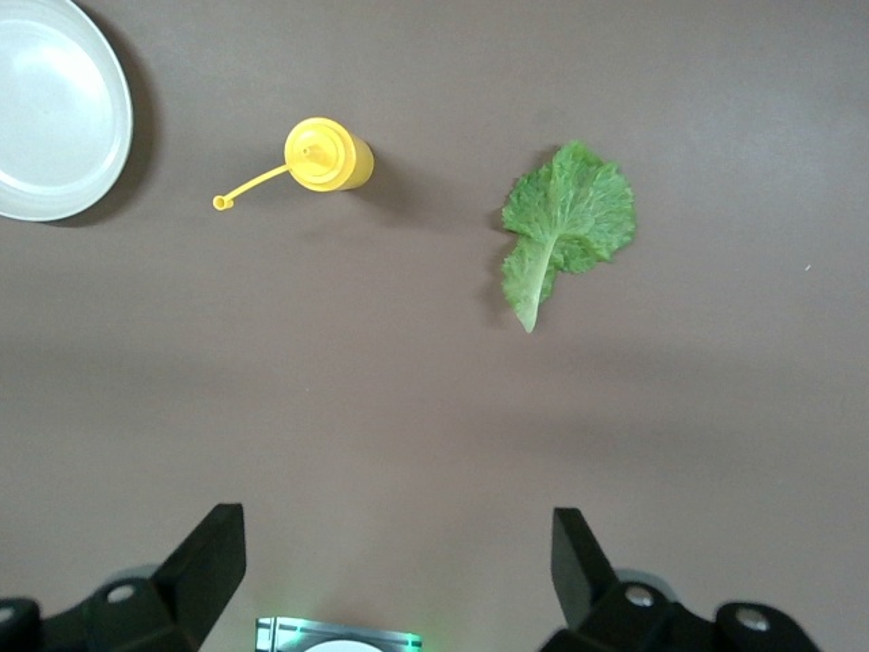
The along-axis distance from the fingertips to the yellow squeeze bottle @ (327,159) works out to 198 millimetres.
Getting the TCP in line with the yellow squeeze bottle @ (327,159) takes 59 millimetres left and 148 millimetres up.
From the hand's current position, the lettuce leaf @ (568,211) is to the right.
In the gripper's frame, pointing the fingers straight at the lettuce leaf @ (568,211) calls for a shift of 133 millimetres right and 130 millimetres up.
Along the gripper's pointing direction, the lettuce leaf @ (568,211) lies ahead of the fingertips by 333 millimetres.
